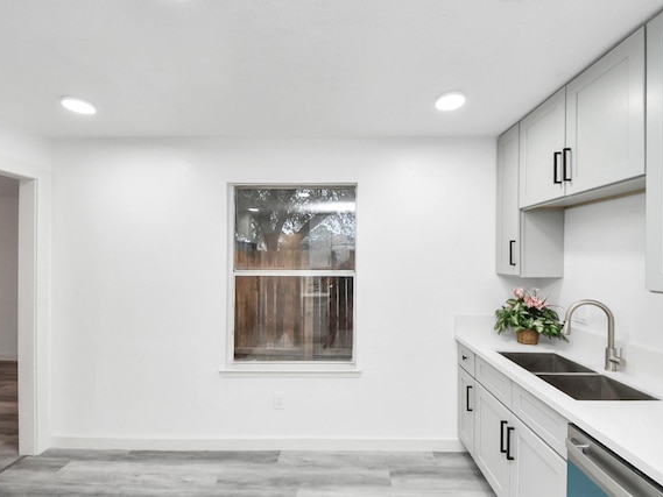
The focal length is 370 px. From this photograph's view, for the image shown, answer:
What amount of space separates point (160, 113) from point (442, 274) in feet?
7.12

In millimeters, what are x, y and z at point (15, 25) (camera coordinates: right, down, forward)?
(-1204, -854, 1450)

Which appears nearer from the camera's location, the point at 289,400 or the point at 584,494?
the point at 584,494

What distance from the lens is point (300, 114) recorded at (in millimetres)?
2298

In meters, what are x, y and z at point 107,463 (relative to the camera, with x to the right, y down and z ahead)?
(-1.55, 1.49, 2.62)

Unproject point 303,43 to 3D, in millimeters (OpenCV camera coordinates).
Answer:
(-115, -850, 1546)

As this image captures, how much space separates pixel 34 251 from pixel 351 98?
2.46 metres

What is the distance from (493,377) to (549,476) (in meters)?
0.61

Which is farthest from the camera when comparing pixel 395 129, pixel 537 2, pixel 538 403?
pixel 395 129

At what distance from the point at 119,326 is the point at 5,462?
114cm

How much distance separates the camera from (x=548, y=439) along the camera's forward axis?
60.7 inches

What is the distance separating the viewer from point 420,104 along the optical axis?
2121mm

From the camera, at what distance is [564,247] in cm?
246

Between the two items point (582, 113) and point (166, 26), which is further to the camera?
point (582, 113)

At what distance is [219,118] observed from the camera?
238 centimetres

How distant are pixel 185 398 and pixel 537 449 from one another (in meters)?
2.32

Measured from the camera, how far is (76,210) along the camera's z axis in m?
2.82

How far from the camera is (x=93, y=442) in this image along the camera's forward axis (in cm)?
281

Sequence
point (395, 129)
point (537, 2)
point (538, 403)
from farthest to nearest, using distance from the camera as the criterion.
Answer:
1. point (395, 129)
2. point (538, 403)
3. point (537, 2)

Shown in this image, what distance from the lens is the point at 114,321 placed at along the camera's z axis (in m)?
2.81

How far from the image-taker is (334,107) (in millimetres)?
2192

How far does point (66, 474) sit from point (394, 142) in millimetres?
3175
